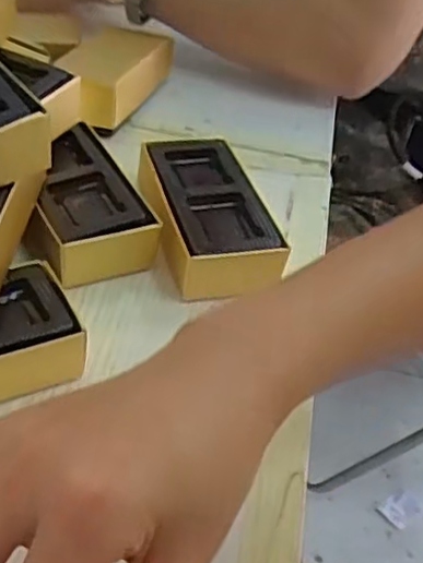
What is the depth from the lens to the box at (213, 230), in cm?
41.4
